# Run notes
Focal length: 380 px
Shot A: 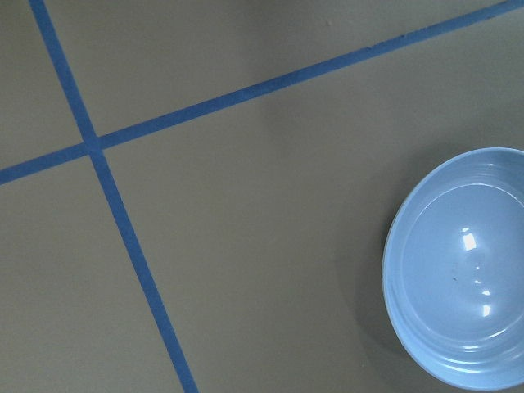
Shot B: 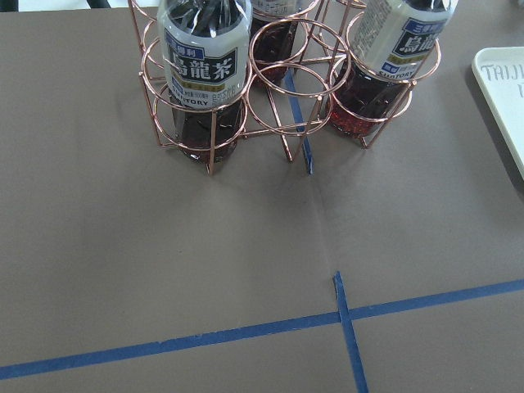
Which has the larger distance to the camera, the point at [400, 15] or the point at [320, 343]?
point at [320, 343]

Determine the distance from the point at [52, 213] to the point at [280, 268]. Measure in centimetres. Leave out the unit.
22.2

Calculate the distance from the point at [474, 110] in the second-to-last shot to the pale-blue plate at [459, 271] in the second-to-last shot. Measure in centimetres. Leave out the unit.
14.1

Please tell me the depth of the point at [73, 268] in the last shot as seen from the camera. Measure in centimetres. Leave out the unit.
34.2

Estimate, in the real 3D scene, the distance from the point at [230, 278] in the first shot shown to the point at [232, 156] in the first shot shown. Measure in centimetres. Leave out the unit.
9.6

